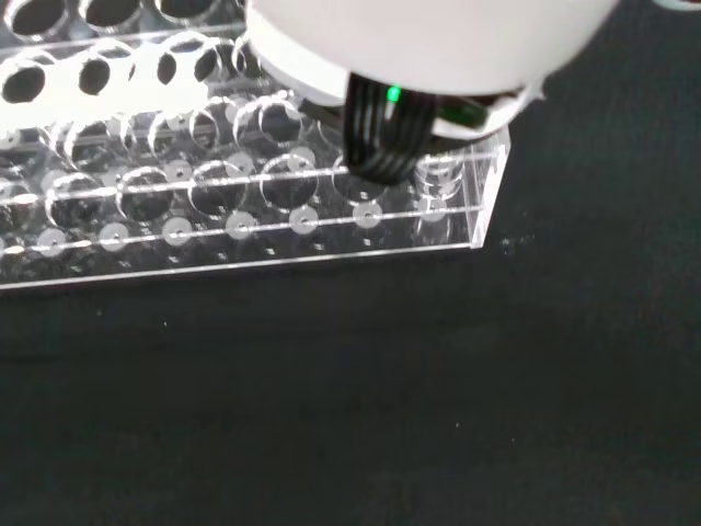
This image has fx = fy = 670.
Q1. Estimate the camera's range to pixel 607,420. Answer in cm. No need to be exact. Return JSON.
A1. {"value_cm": 22}

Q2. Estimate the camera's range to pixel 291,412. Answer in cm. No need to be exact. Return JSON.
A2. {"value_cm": 23}

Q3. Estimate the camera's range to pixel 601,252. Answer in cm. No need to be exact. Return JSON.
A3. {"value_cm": 24}

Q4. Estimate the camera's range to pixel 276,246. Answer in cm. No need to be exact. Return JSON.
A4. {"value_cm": 25}

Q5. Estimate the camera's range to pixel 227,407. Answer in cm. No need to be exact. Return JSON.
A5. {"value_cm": 23}

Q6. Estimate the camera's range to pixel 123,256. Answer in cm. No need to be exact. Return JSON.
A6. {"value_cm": 25}

